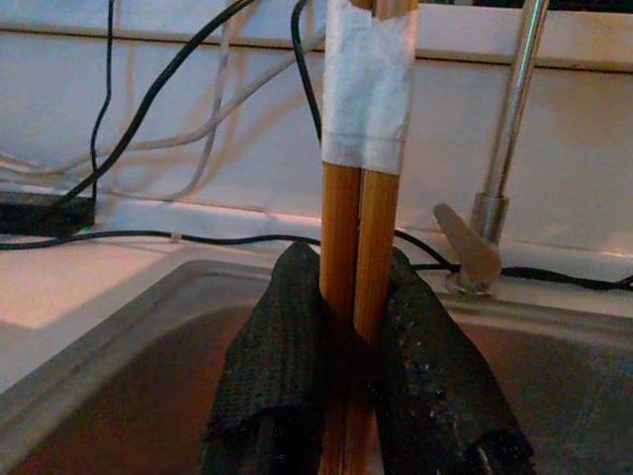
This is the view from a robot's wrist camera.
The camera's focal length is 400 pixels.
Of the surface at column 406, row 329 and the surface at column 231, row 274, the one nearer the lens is the surface at column 406, row 329.
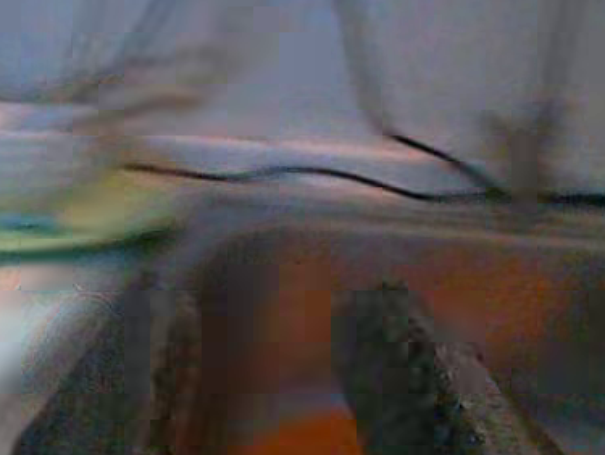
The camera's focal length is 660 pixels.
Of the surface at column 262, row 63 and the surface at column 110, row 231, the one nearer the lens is the surface at column 110, row 231.
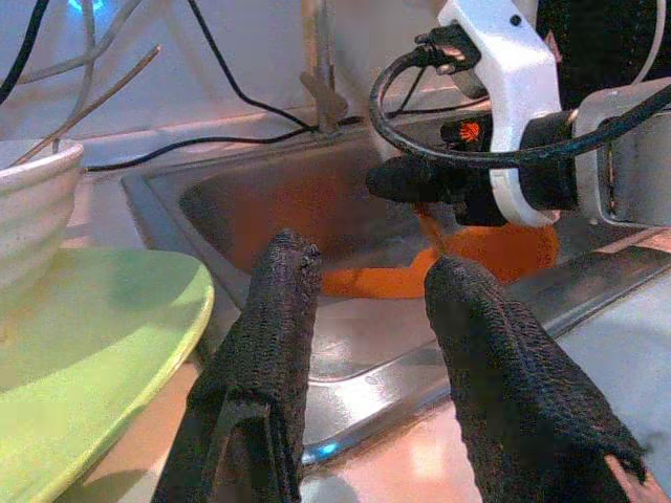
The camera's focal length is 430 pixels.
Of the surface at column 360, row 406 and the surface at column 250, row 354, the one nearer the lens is the surface at column 250, row 354.
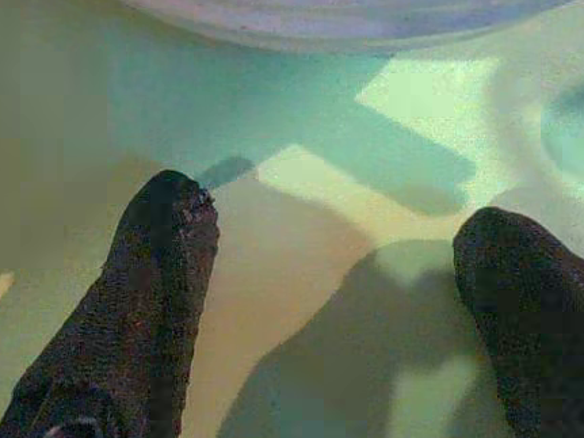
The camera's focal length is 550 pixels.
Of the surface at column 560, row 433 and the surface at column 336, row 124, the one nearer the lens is the surface at column 560, row 433.
